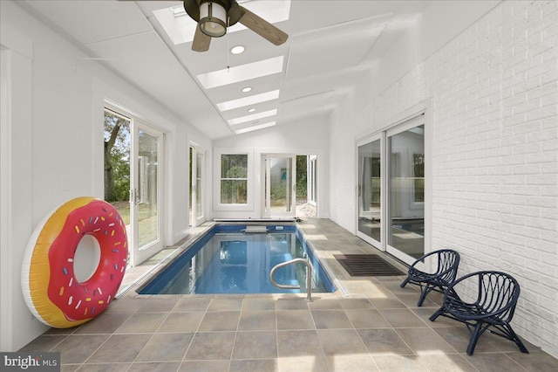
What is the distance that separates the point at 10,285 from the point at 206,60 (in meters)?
2.48

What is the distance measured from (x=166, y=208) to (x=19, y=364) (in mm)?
2862

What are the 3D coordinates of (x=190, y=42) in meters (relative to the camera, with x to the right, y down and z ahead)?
(-0.81, -1.32, 2.62)

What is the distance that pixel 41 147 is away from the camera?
1996 millimetres

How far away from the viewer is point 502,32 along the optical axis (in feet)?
6.74

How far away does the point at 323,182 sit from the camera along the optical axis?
25.1ft

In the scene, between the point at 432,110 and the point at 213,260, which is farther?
the point at 213,260

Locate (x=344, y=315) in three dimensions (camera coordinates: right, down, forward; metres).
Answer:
(0.52, 1.03, 2.27)

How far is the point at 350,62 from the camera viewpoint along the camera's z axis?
4.13m

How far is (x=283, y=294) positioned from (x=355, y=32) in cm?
292

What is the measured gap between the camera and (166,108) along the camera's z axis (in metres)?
4.32

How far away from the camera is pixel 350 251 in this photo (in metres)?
4.22

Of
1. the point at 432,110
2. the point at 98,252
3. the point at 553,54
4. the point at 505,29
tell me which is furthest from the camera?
the point at 432,110

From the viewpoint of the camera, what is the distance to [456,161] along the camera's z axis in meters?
2.57

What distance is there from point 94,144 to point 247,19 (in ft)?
6.23

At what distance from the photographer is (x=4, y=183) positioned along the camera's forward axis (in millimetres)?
1751

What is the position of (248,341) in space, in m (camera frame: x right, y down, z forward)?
(-0.21, 1.04, 1.91)

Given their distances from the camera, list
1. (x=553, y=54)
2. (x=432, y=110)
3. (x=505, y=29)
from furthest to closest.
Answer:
1. (x=432, y=110)
2. (x=505, y=29)
3. (x=553, y=54)

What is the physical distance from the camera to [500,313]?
170cm

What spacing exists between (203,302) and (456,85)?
296cm

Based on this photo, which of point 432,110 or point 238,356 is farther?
point 432,110

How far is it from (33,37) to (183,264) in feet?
10.3
